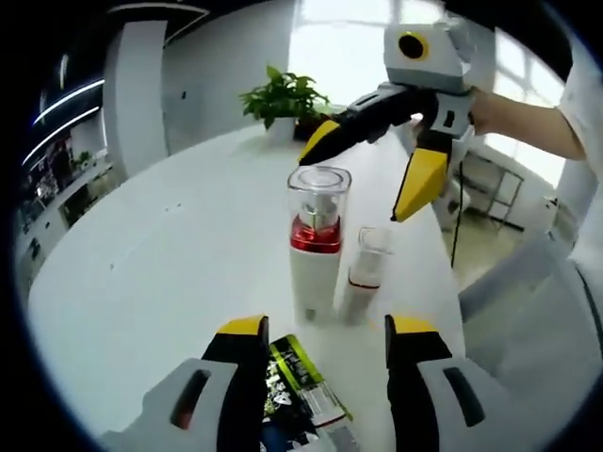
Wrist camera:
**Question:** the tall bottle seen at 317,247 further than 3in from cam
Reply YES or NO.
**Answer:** YES.

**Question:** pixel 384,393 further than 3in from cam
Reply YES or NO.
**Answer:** YES.

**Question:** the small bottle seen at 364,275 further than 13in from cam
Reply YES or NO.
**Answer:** NO.

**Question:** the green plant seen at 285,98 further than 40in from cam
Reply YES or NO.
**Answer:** NO.

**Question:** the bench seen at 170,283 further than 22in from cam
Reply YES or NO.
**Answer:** NO.

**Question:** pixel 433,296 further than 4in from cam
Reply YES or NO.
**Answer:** YES.

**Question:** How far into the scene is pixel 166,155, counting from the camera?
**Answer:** Around 80.7in.

